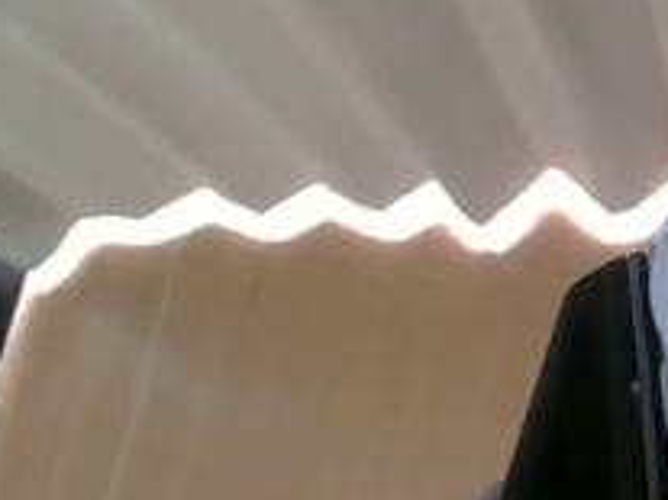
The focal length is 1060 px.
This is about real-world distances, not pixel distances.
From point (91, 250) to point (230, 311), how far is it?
0.983 feet

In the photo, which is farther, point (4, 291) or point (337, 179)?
point (4, 291)

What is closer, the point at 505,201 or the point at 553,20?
the point at 553,20

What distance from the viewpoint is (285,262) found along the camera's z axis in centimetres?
159.8

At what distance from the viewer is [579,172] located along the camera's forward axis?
1.263 meters

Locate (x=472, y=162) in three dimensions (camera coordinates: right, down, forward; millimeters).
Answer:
(170, -108, 1316)

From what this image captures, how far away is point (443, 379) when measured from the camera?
1387mm

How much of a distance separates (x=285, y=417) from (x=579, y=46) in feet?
2.241

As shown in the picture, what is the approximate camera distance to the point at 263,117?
4.273 ft

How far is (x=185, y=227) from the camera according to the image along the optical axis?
170.9 cm

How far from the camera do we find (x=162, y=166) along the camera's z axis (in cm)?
151.3

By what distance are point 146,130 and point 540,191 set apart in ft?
1.618

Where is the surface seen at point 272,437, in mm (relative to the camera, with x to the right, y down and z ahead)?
(-79, 253, 1483)

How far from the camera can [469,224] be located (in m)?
1.426

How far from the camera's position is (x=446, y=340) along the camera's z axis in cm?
140.9

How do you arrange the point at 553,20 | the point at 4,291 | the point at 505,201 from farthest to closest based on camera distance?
the point at 4,291
the point at 505,201
the point at 553,20

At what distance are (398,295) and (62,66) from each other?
0.491 m

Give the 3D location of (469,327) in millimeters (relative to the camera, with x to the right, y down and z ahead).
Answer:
(177, 100, 1401)

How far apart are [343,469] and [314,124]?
1.463ft

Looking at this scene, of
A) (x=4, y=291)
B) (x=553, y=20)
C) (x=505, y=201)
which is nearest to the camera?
(x=553, y=20)

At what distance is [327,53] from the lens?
3.679ft

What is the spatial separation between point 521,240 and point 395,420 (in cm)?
29.1

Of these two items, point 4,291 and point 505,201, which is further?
point 4,291
